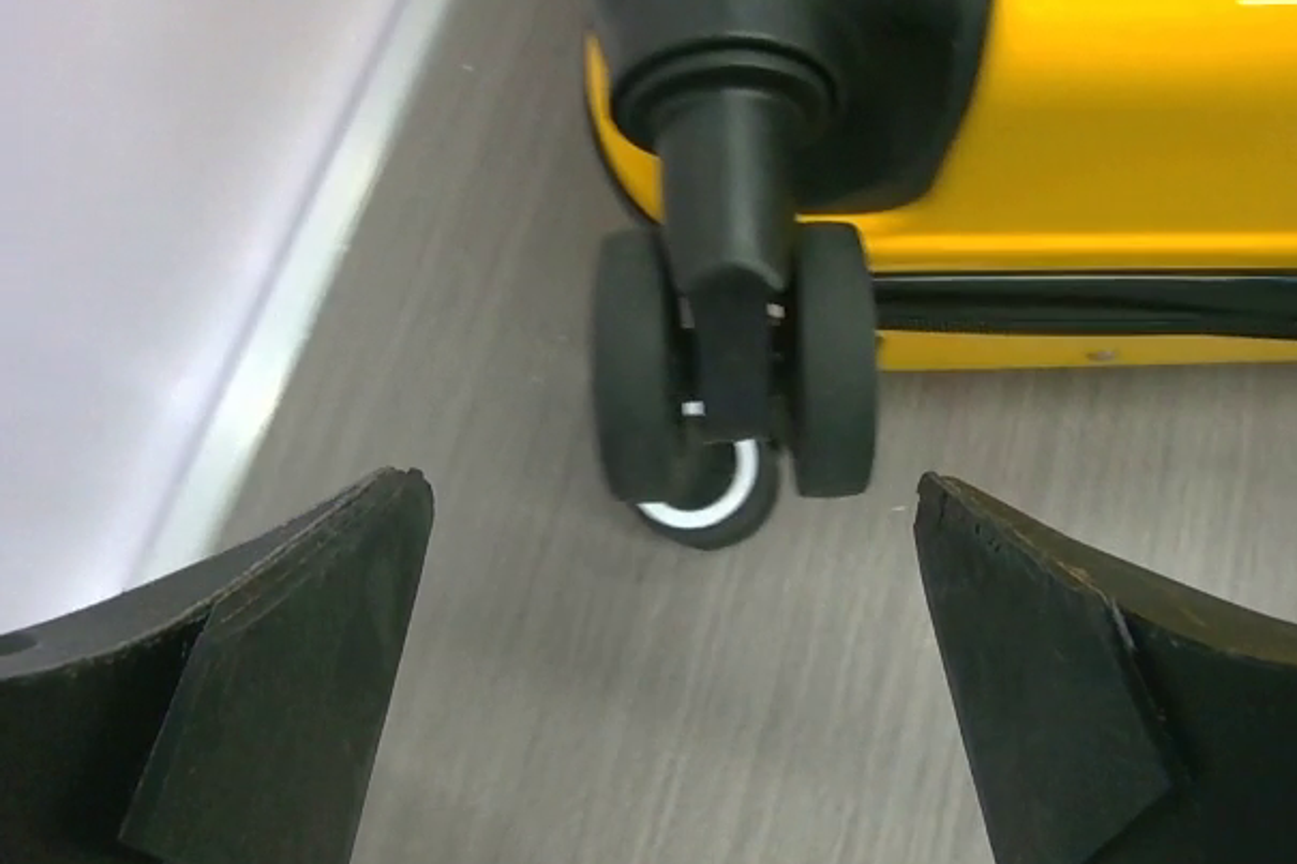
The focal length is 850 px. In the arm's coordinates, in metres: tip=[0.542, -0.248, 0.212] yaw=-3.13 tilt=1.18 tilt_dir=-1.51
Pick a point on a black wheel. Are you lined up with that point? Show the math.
Black wheel: pixel (729, 393)
Going straight down, the gripper lands at: (669, 490)
Offset right in the picture ≈ 0.012 m
Offset up in the picture ≈ 0.016 m
Picture right, in the arm's axes = (cos(yaw), sin(yaw)) = (cos(-3.13), sin(-3.13)) = (-1.000, -0.012)
Picture up, in the arm's axes = (-sin(yaw), cos(yaw)) = (0.012, -1.000)
Move = offset right × picture right + offset up × picture up = 0.012 × (-1.000, -0.012) + 0.016 × (0.012, -1.000) = (-0.012, -0.016) m
Target = tip + move = (0.542, -0.248) + (-0.012, -0.016) = (0.530, -0.264) m
Distance to move = √((-0.012)² + (-0.016)²) = 0.02000 m
Lined up (within 0.02 m)? 0.02000 ≥ 0.02, so no
